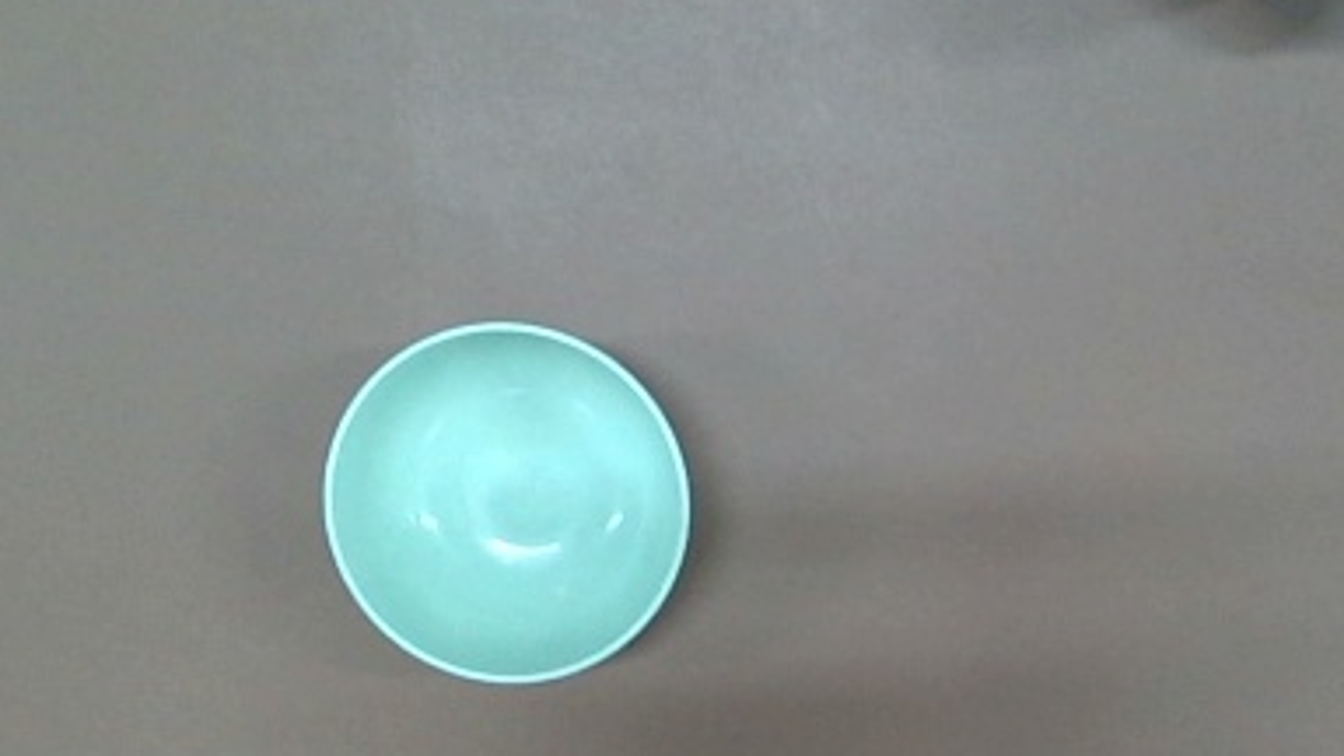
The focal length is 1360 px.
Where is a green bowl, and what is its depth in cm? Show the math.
Location: (509, 495)
Edges: (327, 502), (687, 502)
Apparent size = 687 − 327 = 360 px
Actual size ≈ 13.6 cm
Depth = focal length × actual size ÷ apparent size = 1360 × 13.6 ÷ 360 = 51.4 cm
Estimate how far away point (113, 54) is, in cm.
52.1
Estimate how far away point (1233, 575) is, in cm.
55.3
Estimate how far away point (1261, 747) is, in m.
0.57
